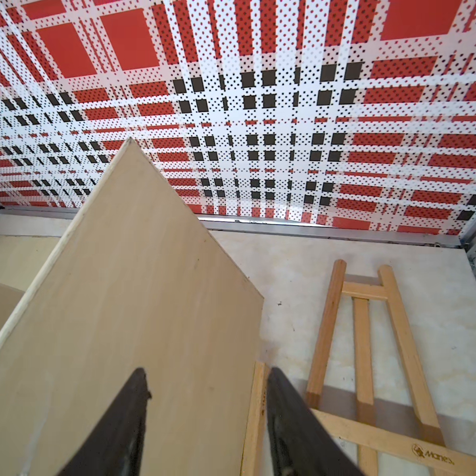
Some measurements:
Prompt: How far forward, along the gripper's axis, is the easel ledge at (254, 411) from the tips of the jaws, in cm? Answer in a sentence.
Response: Along the tool axis, the easel ledge at (254, 411) sits beyond the tool tip by 14.7 cm.

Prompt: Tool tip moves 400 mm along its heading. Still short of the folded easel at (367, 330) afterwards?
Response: Nope

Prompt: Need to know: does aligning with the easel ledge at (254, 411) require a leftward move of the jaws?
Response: Nope

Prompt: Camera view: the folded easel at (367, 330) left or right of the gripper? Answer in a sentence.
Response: With respect to the fingers, the folded easel at (367, 330) is located on the right.

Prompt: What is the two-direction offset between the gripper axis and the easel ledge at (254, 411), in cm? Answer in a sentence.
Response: Aligning the claw with the easel ledge at (254, 411) in the gripper's frame takes 6.4 cm right and 25.1 cm down.

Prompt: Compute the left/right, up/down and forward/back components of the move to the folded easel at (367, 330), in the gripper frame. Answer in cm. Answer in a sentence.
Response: The TCP reaches the folded easel at (367, 330) after a tool-frame translation of 24.5 cm right, 21.1 cm down and 23.8 cm forward.

